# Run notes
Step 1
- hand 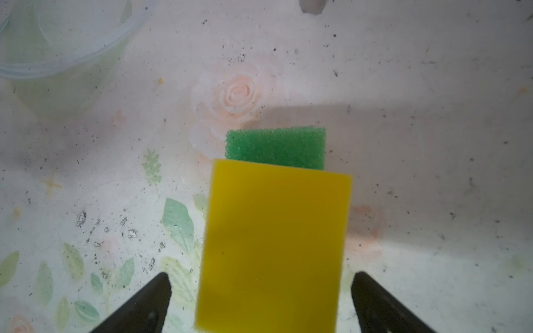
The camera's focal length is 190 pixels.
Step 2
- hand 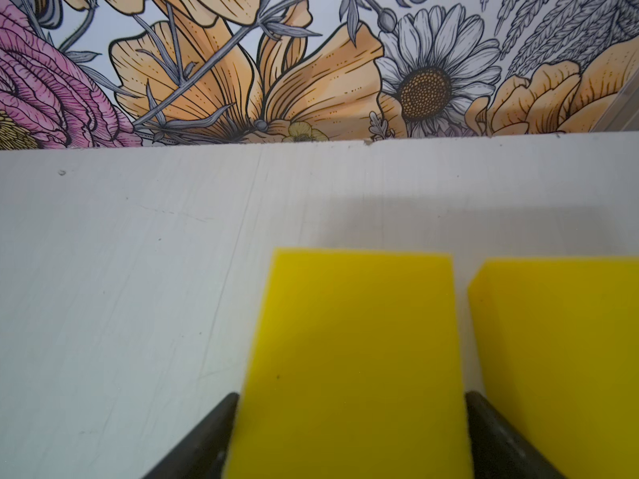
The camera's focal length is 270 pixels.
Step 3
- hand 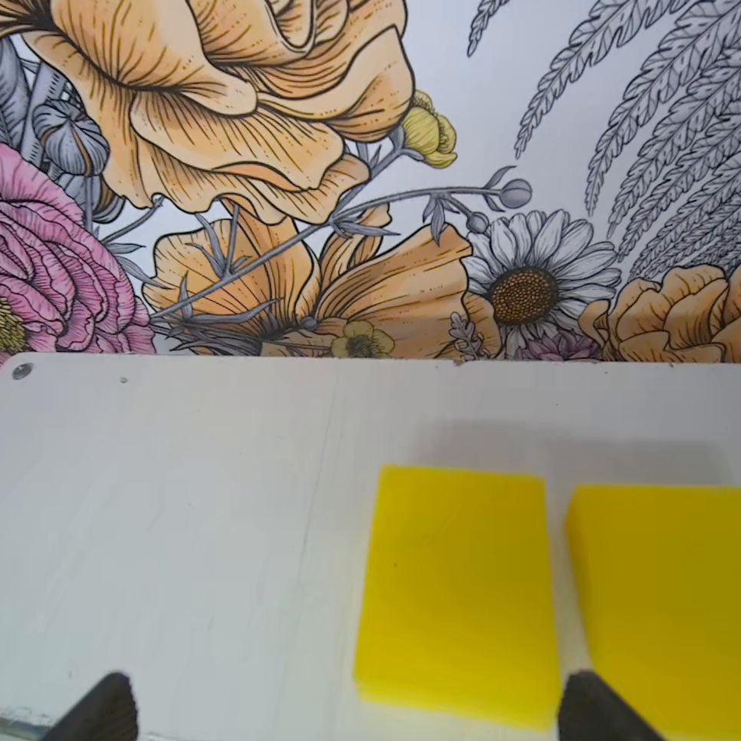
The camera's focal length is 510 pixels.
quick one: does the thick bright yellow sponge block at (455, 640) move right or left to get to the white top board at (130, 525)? left
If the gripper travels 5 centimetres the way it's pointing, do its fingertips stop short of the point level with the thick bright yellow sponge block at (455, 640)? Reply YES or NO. YES
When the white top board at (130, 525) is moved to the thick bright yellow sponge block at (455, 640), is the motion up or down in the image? down
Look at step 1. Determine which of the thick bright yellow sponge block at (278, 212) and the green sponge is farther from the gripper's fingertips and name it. the green sponge
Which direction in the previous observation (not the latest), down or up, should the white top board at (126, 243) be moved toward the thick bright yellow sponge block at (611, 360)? down
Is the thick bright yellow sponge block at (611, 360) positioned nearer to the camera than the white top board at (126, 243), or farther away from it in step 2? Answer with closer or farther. closer
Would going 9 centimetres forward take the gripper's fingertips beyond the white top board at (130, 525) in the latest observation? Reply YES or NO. NO
